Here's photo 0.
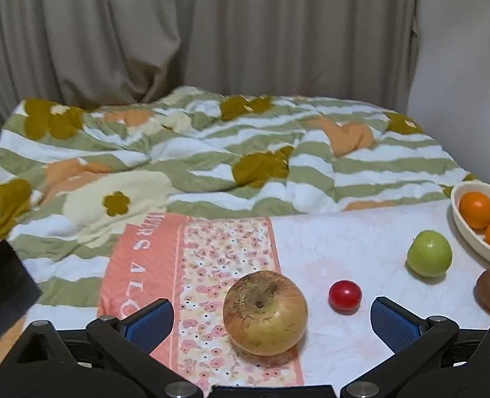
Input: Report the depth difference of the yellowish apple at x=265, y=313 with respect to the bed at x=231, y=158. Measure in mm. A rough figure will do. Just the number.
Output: -645
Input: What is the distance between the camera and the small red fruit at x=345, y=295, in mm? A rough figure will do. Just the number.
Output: 277
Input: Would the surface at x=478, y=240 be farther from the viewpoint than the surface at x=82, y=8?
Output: no
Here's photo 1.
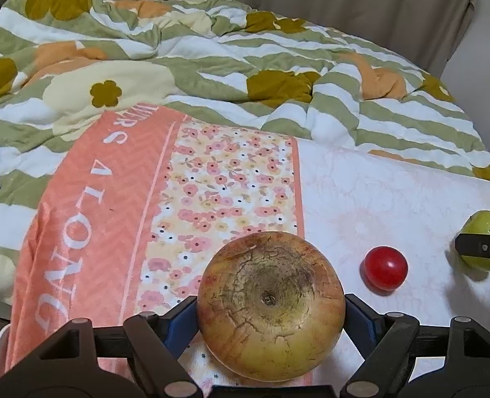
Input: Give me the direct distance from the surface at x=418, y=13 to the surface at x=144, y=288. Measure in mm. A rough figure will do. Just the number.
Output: 1554
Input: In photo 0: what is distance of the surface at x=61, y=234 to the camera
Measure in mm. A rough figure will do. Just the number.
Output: 639
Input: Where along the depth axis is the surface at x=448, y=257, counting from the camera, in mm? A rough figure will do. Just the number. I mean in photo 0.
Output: 292
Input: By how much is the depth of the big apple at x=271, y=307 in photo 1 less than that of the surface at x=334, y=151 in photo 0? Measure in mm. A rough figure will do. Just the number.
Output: 791
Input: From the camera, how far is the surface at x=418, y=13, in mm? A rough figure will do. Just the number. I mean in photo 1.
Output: 1083
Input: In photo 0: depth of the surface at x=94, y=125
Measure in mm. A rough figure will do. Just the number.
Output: 922
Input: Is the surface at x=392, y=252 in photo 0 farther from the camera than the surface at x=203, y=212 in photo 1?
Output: yes
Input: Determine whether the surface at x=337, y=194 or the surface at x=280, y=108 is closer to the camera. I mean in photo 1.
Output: surface at x=337, y=194
